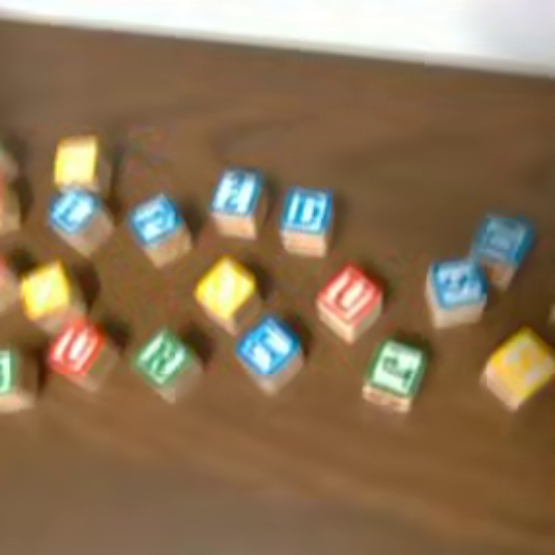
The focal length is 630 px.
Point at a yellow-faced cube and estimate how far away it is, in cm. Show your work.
Position in the image: (522, 367)
Edges: (495, 393), (544, 344)
Size in pixels = √((544 - 495)² + (393 - 344)²) = 69 px
Physical size ≈ 4.2 cm
Distance from the camera = focal length × physical size / size in pixels = 630 × 4.2 / 69 = 38.3 cm
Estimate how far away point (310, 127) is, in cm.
48.7
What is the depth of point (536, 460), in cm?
37.9
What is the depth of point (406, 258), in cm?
43.7
